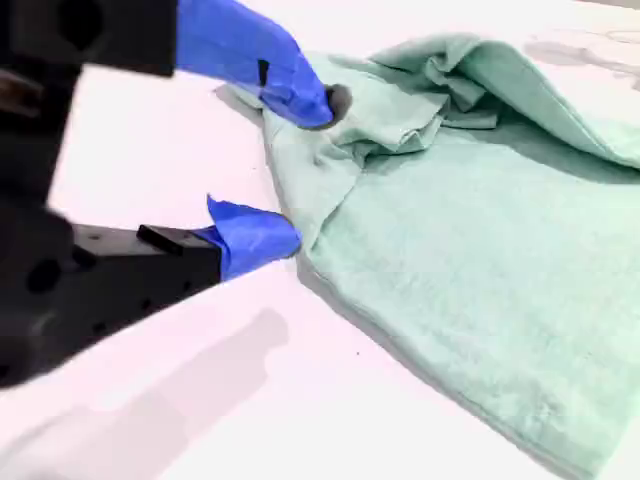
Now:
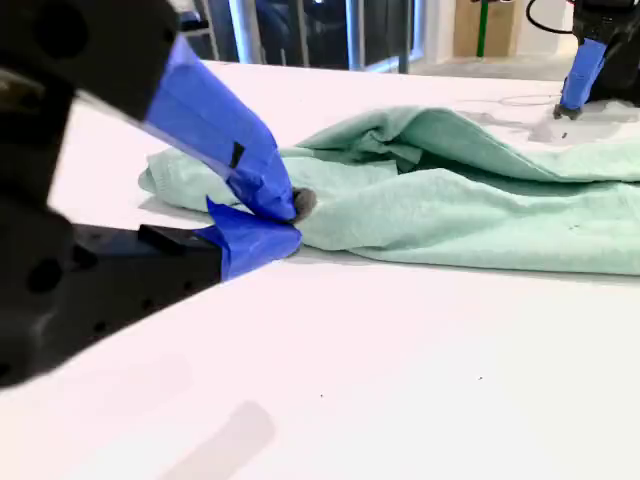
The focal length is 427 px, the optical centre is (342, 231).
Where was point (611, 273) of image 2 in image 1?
out of view
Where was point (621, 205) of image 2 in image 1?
out of view
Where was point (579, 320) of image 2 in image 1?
out of view
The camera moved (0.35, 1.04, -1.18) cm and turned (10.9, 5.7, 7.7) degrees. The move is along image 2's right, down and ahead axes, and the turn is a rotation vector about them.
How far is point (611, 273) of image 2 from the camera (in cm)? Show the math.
Same point in image 1: out of view, so can't triangulate
Estimated depth ≈ 19.4 cm
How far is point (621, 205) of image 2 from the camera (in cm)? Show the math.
Same point in image 1: out of view, so can't triangulate
Estimated depth ≈ 21.3 cm
